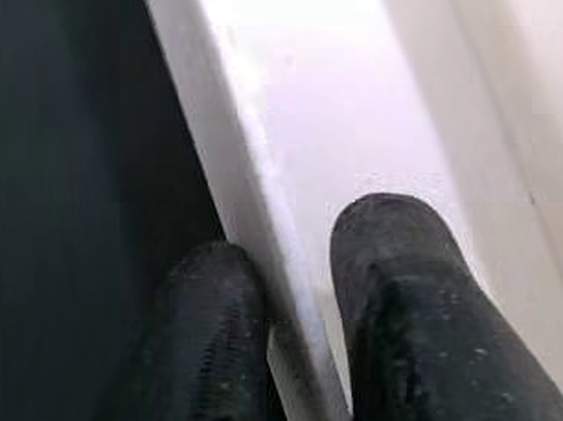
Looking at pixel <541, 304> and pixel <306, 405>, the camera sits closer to pixel <306, 405>.
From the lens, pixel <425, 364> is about 0.065 m away.
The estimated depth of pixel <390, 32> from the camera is 0.162 m.
